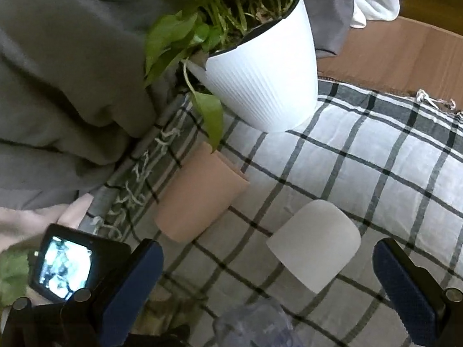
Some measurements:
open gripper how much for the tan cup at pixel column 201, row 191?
Around 6.7 cm
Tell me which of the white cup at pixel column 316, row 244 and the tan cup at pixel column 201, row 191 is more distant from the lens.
The tan cup
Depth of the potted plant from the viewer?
Around 22.1 cm
